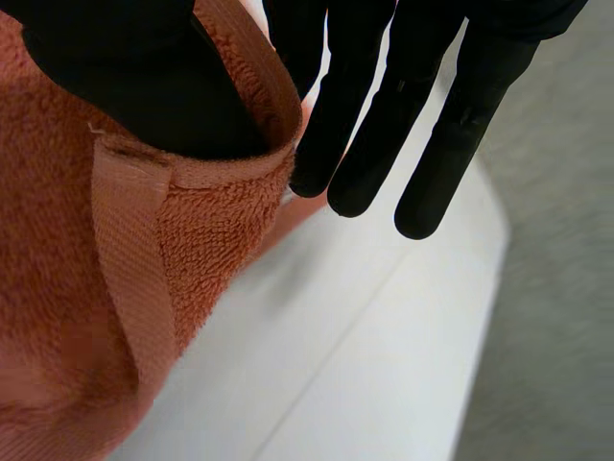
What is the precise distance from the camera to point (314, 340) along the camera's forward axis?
0.21m

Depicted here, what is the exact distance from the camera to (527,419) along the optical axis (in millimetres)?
705

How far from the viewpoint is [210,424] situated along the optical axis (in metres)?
0.15

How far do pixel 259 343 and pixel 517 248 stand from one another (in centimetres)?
54.7

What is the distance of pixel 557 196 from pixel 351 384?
48.3 cm

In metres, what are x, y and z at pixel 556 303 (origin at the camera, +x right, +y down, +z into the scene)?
(0.403, 0.120, 0.596)

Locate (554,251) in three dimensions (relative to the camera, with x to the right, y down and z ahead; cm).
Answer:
(38.1, 3.6, 56.8)

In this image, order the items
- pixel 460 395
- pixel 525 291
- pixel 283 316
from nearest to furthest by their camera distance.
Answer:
pixel 283 316, pixel 460 395, pixel 525 291

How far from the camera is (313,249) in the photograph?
23.4 cm

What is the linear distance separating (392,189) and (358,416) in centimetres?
19.4

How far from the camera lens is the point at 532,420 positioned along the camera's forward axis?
2.296 ft

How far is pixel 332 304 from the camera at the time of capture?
230 mm

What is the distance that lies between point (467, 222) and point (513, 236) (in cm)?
17.2

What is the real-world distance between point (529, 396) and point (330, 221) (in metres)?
0.66

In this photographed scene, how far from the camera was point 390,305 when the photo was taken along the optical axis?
10.89 inches

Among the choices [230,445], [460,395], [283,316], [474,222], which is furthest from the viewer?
[474,222]

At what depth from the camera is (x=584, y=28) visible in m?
0.45

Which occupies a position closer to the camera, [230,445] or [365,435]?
[230,445]

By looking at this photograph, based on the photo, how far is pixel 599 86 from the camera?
0.47 m

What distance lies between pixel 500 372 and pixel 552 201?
0.34 m

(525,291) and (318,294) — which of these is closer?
(318,294)

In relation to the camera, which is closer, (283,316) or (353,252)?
(283,316)

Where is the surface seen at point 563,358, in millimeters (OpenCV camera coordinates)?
(434, 219, 625)
